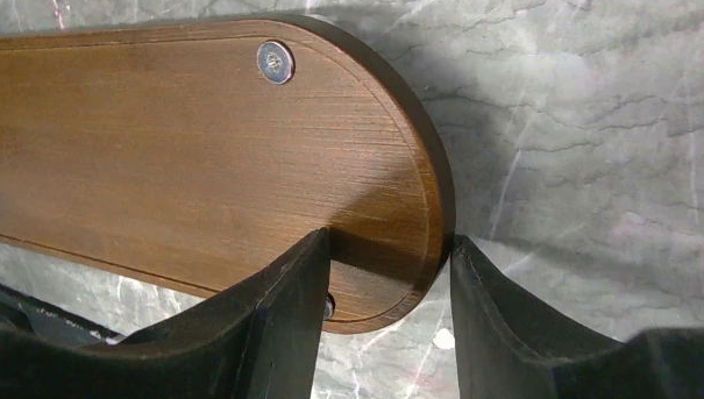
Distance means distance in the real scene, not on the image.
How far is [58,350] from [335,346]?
0.607 ft

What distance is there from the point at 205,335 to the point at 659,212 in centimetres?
11.1

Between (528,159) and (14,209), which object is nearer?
(528,159)

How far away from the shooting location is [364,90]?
0.12 metres

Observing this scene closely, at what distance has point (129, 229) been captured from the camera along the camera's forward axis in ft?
0.69

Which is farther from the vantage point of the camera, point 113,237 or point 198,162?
point 113,237

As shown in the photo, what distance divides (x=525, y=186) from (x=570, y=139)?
19 mm

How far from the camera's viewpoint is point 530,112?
0.13 m

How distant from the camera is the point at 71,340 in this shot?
38.0cm

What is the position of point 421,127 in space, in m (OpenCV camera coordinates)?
(0.017, -0.018, 0.124)

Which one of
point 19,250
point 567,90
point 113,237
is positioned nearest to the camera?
point 567,90

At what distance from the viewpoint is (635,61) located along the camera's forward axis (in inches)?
4.33

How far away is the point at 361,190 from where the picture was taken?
0.14 meters

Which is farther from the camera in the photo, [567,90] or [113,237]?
[113,237]

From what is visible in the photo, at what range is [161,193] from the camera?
0.19 meters

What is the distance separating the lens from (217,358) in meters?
0.07

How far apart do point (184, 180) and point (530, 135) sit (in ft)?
0.38

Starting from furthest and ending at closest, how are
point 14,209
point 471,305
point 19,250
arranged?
point 19,250 > point 14,209 > point 471,305

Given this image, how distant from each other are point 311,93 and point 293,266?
47 mm

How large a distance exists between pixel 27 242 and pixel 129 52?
0.504 ft

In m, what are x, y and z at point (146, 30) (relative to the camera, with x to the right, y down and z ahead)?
(-0.062, -0.051, 0.157)

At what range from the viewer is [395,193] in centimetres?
13.2

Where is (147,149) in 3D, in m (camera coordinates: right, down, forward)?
(-0.070, -0.017, 0.181)
